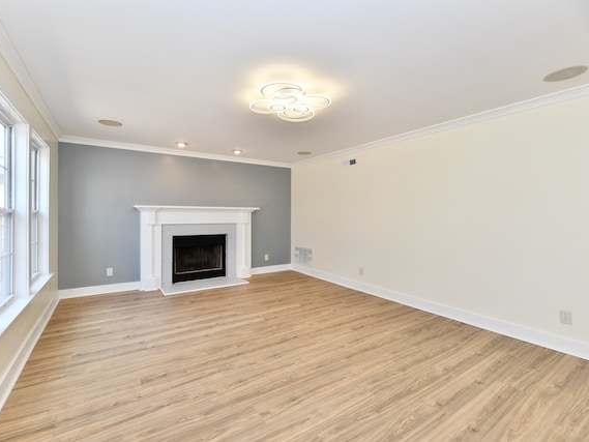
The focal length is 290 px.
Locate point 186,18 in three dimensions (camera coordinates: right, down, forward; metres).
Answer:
(-0.63, -1.18, 1.64)

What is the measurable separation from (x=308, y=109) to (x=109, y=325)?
125 inches

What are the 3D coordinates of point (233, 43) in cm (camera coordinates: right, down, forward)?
(-41, -118, 189)

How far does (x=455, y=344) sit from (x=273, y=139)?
11.0 ft

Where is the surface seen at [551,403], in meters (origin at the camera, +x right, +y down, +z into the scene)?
(1.75, 1.25, 2.03)

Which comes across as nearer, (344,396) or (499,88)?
(344,396)

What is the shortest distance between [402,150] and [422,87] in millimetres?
1605

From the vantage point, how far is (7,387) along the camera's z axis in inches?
74.6

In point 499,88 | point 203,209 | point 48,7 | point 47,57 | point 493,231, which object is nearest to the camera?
point 48,7

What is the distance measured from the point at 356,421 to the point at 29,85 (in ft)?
11.8

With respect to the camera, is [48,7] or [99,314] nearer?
[48,7]

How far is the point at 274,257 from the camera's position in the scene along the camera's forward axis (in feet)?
20.2

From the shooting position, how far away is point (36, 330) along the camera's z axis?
2.72 meters

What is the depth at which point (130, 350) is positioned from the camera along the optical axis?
258 cm

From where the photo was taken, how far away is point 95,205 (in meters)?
4.23

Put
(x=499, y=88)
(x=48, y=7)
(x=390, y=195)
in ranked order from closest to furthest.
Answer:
(x=48, y=7), (x=499, y=88), (x=390, y=195)

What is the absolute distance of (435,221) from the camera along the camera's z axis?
376cm

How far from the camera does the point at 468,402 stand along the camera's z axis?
2011 millimetres

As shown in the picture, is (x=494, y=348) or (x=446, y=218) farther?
(x=446, y=218)

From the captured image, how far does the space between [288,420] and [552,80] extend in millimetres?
3352

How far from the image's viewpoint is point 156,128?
3.68 metres

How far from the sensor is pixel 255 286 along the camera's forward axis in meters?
4.92

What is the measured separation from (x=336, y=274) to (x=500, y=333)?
2.55m
